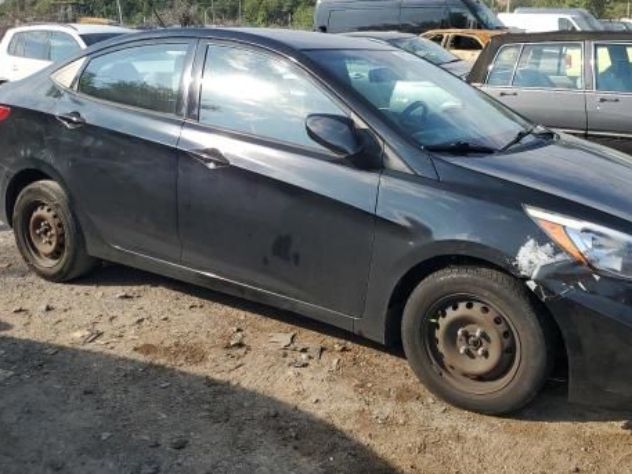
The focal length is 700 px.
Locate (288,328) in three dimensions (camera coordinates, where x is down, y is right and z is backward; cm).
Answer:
(53, -16, -408)

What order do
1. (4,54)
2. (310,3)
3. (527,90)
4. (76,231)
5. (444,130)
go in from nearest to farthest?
1. (444,130)
2. (76,231)
3. (527,90)
4. (4,54)
5. (310,3)

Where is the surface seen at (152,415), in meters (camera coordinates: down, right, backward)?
(0.81, -0.74, -3.23)

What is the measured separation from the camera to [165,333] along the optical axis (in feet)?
13.2

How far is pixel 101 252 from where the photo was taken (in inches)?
171

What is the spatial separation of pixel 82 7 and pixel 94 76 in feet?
115

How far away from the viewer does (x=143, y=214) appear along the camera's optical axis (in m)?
4.04

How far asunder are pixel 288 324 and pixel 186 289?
87 cm

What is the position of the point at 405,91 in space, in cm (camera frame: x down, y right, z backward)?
(-79, 49, -376)

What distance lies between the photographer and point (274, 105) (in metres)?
3.64

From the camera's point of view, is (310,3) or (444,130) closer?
(444,130)

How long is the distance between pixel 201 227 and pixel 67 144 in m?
1.15

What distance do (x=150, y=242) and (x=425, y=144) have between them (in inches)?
67.8

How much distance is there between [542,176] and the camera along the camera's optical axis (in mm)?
3213

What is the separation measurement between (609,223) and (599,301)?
0.35 meters

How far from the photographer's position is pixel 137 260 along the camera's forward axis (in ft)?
13.8

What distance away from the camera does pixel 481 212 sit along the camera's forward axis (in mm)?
3013

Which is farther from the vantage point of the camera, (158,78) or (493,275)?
(158,78)

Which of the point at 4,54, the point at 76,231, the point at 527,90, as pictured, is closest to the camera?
the point at 76,231

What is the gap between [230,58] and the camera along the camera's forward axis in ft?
12.6

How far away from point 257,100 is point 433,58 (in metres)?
8.54

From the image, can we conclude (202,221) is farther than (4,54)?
No

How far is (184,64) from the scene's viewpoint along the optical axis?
13.0 ft
